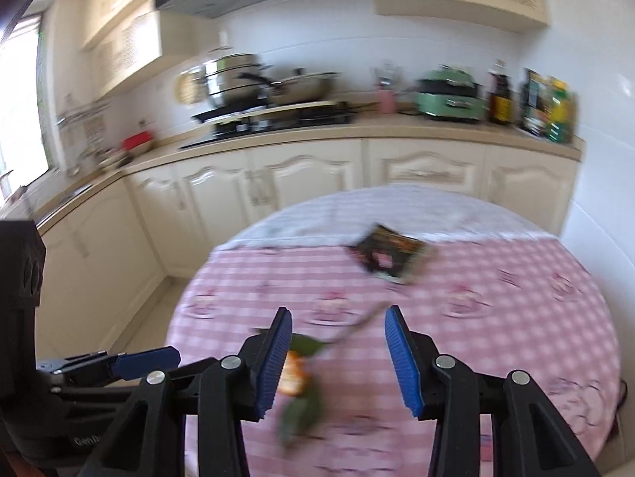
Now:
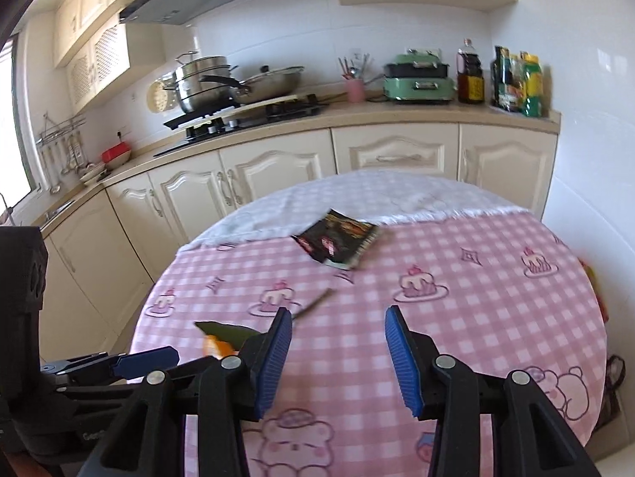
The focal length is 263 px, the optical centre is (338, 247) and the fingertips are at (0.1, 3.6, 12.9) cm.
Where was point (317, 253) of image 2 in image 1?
[371, 265]
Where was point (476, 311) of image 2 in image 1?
[514, 328]
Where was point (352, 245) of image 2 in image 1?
[403, 260]
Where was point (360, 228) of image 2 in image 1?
[409, 244]
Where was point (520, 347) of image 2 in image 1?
[551, 362]
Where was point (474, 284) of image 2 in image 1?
[512, 304]
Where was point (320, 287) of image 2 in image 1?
[375, 299]
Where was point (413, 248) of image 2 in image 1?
[458, 266]
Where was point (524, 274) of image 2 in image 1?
[553, 297]
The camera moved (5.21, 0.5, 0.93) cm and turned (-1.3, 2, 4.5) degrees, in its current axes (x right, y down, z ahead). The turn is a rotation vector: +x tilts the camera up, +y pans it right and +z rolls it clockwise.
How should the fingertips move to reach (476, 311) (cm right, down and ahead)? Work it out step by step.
Match in image 1: (514, 328)
Lens distortion: too large to triangulate
Estimated depth ~ 21.3 cm
Right of the camera ~ 12.7 cm
Down from the camera ~ 5.9 cm
Offset = (right, down, depth) - fingertips = (12.7, 5.9, 21.3) - (0.1, 3.6, 12.9) = (12.6, 2.3, 8.4) cm
Is that point where the fingertips would close? no
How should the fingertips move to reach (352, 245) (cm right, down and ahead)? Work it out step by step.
Match in image 1: (403, 260)
Lens distortion: small
Without the rotation = (403, 260) rotated by (1.3, -2, -4.5) degrees = (394, 249)
Parallax in x = 394 - 352 = 42 px
Pixels from centre = 394 - 338 = 56 px
Depth = (focal length * move right - pixels from centre * move ahead) / parallax = (263 * 5.21 - 56 * 0.93) / 42 = (1370.23 - 52.08) / 42 = 1318.15 / 42 = 31.4 cm
Right of the camera = (x - centre x) * depth / focal length = (352 - 338) * 31.4 / 263 = 1.7 cm
Down from the camera = (y - centre y) * depth / focal length = (245 - 247) * 31.4 / 263 = -0.2 cm
Offset = (right, down, depth) - fingertips = (1.7, -0.2, 31.4) - (0.1, 3.6, 12.9) = (1.6, -3.8, 18.5) cm
Is that point where the fingertips would close? no
